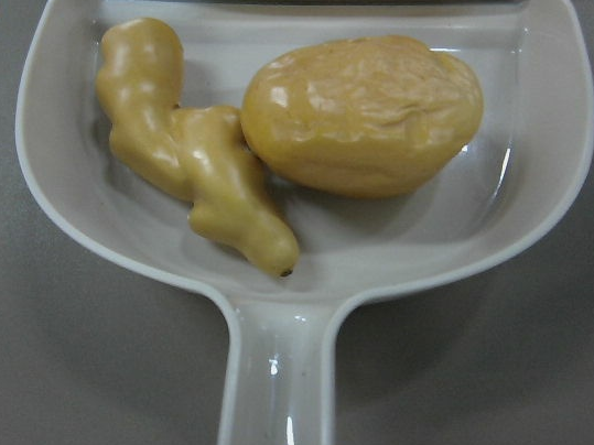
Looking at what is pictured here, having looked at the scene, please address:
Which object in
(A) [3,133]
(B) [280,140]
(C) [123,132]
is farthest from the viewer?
(A) [3,133]

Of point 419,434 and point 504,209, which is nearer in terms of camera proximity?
point 419,434

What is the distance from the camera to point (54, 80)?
8.79 inches

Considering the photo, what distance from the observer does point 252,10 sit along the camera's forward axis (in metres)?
0.263

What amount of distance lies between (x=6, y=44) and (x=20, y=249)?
0.114m

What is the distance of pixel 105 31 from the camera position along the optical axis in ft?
0.846

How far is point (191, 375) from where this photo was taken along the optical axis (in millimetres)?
209

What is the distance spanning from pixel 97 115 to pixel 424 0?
174 mm

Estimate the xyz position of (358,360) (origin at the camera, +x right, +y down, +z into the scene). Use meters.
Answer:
(0.025, 0.057, 0.210)

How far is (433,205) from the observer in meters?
0.230

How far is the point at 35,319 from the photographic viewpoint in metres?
0.217

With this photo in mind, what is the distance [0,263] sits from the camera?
0.225m

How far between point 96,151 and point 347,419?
0.164 m

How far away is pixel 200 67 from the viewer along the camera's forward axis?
10.05 inches

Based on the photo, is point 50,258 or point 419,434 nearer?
point 419,434

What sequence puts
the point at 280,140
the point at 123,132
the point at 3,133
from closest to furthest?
the point at 280,140 < the point at 123,132 < the point at 3,133

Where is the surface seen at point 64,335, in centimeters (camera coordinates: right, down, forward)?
(-9.9, 4.8, 21.4)

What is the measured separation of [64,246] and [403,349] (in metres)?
0.155

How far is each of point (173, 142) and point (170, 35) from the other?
5.5 cm

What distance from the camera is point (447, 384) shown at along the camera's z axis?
0.678 feet

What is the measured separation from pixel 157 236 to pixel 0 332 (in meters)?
0.078

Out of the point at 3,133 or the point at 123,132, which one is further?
the point at 3,133

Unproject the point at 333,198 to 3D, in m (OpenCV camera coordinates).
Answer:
(0.016, -0.011, 0.232)
